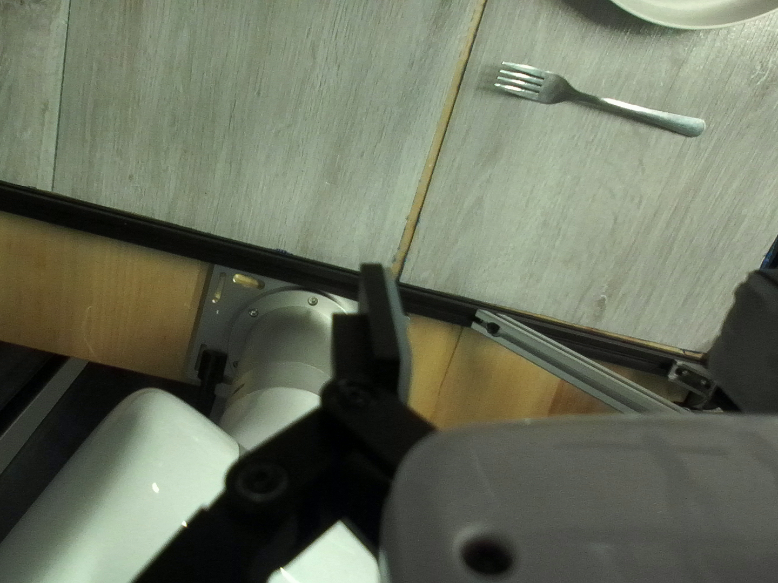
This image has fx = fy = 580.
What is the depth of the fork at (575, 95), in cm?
47.8
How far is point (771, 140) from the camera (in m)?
0.47
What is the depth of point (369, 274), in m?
0.14
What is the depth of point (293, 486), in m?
0.10
